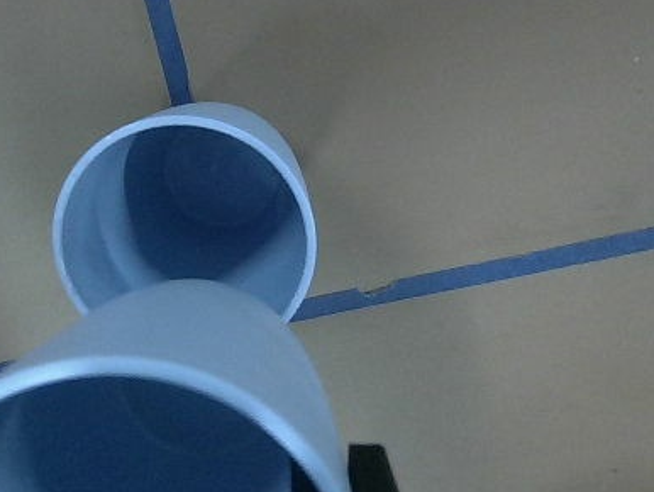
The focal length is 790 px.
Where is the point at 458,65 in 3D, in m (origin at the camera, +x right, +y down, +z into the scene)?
(0.053, -0.073, 0.318)

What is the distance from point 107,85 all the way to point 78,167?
105 millimetres

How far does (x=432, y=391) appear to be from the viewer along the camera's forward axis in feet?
1.19

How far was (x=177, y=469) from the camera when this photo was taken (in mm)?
219

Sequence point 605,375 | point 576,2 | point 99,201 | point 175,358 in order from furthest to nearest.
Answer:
point 605,375, point 576,2, point 99,201, point 175,358

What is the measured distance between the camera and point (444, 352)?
0.36 metres

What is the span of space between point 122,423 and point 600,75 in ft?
0.74

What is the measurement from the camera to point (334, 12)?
311 millimetres

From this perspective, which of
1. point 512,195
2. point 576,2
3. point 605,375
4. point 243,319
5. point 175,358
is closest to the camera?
point 175,358

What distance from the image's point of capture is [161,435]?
22.4 centimetres

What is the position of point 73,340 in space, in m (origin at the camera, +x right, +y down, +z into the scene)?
(-0.049, 0.018, 0.152)

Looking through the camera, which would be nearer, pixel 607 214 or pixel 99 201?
pixel 99 201

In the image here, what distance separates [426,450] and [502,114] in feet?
0.52

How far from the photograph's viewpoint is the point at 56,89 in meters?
0.32

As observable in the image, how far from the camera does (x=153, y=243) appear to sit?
30.3 centimetres

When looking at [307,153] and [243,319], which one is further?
[307,153]

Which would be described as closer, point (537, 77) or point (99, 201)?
point (99, 201)

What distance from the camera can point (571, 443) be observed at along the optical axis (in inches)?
14.60

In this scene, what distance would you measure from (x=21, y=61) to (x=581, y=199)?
0.24 meters

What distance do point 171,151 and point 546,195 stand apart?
15.8cm

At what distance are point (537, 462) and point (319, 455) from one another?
26.5cm

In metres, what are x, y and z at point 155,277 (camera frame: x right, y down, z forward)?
(-0.063, 0.011, 0.285)

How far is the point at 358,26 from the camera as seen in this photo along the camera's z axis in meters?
0.31
